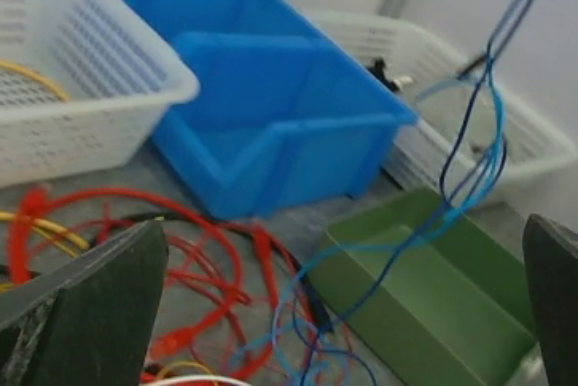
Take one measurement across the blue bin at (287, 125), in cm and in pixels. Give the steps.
Actual span ≈ 32.7 cm
Opposite edges: (132, 9), (350, 195)
Apparent span = √((350 - 132)² + (195 - 9)²) = 287 px
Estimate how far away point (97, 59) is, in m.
0.607
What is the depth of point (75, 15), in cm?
62.4
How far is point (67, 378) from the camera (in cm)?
9.7
